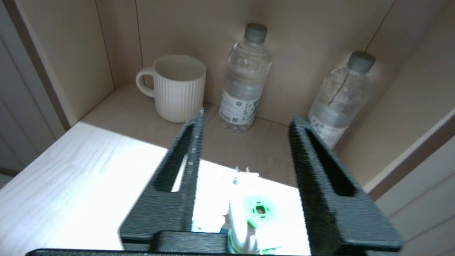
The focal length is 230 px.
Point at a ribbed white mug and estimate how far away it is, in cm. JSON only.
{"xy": [176, 86], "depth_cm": 37.9}
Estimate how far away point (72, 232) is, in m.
0.280
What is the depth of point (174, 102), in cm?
40.0
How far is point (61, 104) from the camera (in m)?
0.356
